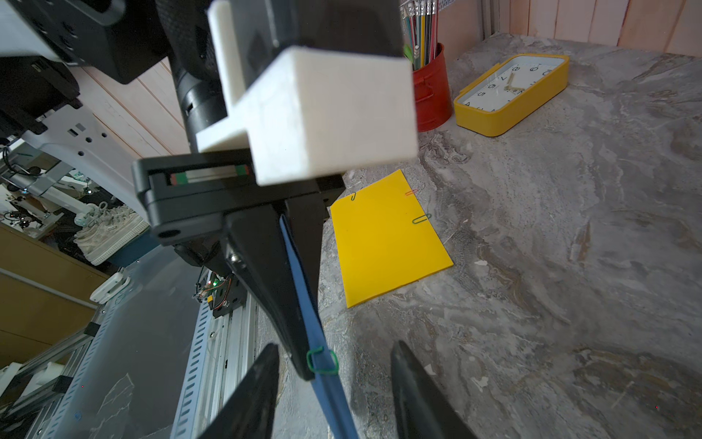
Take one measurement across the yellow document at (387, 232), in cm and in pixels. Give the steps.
Real size ≈ 15.1 cm
Edge pixels: (338, 253), (426, 217)
Size in pixels = √((426 - 338)² + (253 - 217)²) = 95 px
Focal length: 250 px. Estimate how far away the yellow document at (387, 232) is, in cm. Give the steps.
Distance from the camera = focal length × real size / size in pixels = 250 × 15.1 / 95 = 39.7 cm
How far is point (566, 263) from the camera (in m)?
0.254
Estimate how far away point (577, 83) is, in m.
0.385
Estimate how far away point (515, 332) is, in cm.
24.1
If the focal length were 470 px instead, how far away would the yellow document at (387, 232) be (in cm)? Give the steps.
Distance from the camera = focal length × real size / size in pixels = 470 × 15.1 / 95 = 74.7 cm
